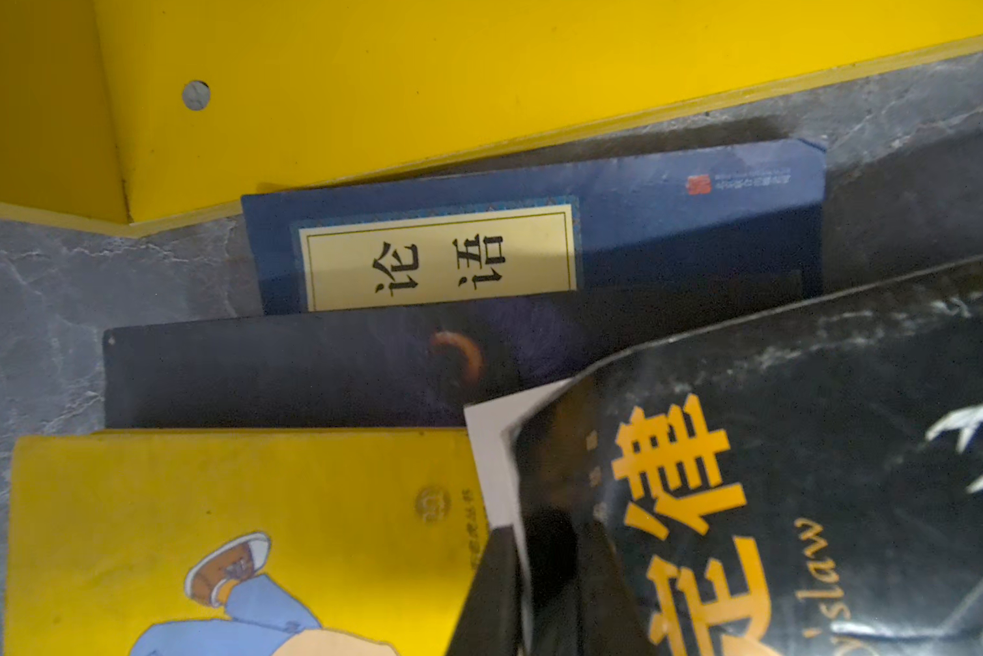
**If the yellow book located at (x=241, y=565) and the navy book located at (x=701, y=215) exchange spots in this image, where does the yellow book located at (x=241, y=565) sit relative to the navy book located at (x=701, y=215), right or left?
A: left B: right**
B

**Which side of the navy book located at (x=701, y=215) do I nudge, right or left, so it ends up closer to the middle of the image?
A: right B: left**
A

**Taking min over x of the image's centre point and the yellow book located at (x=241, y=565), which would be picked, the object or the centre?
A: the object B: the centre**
A

